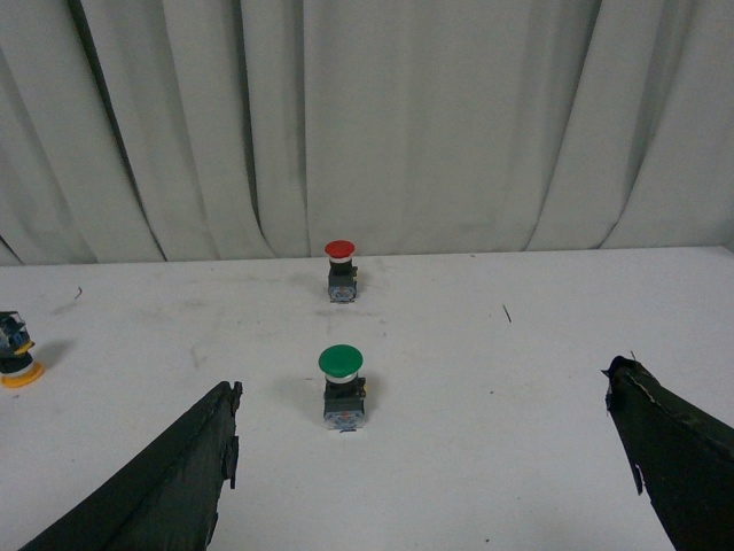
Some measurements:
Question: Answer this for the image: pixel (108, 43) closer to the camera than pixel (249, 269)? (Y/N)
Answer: Y

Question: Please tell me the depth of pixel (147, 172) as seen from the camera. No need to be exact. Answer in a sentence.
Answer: The camera's distance to pixel (147, 172) comes out to 62 cm.

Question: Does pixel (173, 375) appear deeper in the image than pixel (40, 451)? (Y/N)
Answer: Y

